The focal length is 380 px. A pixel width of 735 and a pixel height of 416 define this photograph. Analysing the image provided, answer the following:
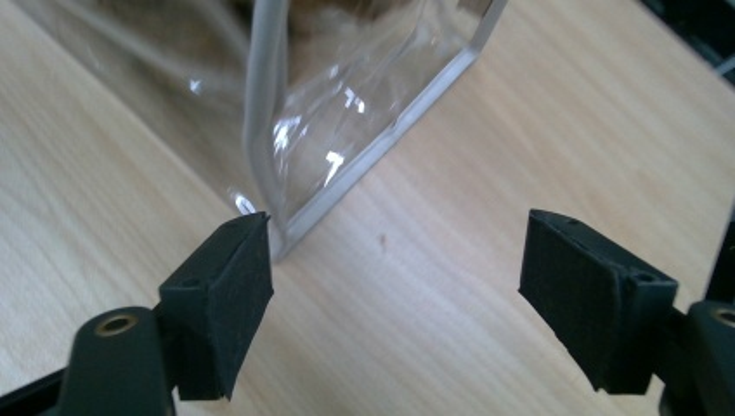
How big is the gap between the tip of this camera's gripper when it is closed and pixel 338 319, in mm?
79

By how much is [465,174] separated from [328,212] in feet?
0.293

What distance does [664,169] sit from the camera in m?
0.286

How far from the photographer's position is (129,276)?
156 millimetres

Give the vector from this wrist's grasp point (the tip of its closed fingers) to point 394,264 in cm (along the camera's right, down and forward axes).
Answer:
(0.5, 2.0, 8.0)

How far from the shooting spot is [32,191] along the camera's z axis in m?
0.156

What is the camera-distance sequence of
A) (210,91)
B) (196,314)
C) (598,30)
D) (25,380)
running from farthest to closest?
1. (598,30)
2. (210,91)
3. (25,380)
4. (196,314)

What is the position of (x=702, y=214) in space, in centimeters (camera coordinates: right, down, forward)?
(25.3, 0.4, 28.0)

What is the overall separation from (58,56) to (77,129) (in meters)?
0.043

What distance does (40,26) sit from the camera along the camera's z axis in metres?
0.184

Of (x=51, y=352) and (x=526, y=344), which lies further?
(x=526, y=344)

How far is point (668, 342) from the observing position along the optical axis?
0.064m

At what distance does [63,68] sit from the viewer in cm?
17.9

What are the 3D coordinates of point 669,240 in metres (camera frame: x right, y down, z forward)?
(0.212, 0.022, 0.260)

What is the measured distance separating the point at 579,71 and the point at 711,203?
14.3 cm

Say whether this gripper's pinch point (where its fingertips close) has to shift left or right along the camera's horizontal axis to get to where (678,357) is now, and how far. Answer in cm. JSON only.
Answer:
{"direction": "right", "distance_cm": 4.2}

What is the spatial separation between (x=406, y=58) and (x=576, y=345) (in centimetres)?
21.5

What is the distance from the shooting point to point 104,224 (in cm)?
16.0

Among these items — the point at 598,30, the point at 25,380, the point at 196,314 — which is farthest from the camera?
the point at 598,30

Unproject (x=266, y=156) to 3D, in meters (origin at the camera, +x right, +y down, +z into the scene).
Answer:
(-0.050, -0.026, 0.190)

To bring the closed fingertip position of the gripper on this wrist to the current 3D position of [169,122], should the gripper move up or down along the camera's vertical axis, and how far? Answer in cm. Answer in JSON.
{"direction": "up", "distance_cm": 5.1}

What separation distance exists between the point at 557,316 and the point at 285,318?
4.62 inches

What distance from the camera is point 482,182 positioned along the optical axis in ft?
0.747

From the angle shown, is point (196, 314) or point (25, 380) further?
point (25, 380)

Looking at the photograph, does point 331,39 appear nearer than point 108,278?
No

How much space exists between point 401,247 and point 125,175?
0.135m

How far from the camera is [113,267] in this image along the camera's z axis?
6.10 inches
